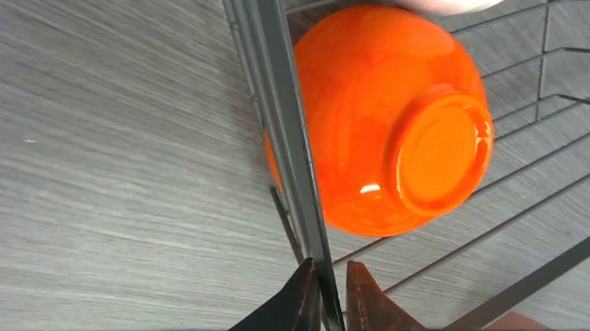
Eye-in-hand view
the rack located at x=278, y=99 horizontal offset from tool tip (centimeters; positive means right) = -1.1
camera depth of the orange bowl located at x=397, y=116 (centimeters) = 15.3
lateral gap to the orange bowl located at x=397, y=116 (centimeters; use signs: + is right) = +2.6
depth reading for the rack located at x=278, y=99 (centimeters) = 9.7
